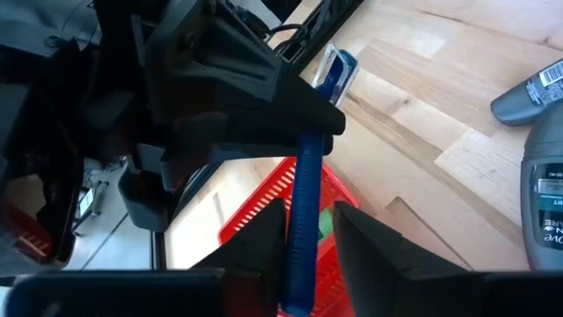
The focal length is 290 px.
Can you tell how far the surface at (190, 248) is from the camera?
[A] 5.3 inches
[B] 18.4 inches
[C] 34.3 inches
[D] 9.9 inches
[B]
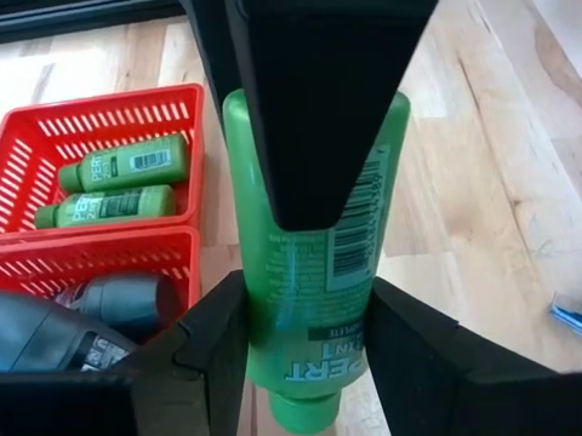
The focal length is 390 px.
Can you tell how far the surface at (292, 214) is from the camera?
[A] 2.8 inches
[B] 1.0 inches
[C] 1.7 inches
[A]
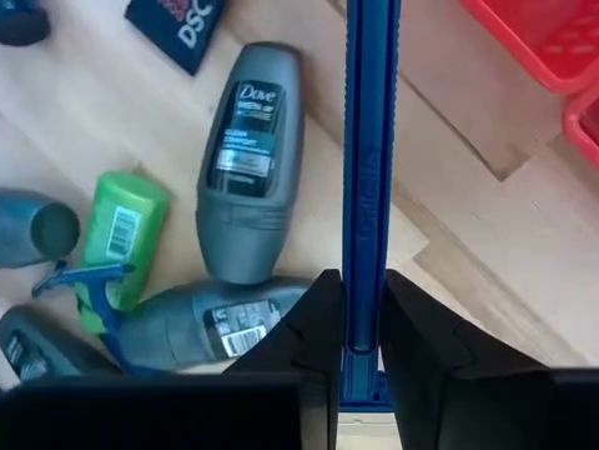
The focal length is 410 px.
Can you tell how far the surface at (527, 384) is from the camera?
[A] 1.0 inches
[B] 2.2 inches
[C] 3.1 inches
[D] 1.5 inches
[D]
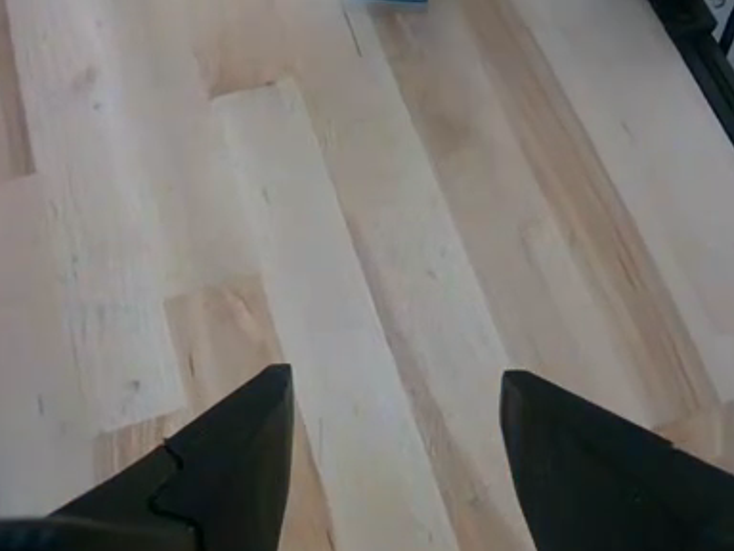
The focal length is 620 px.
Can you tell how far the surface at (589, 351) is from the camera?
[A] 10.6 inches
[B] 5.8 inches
[A]
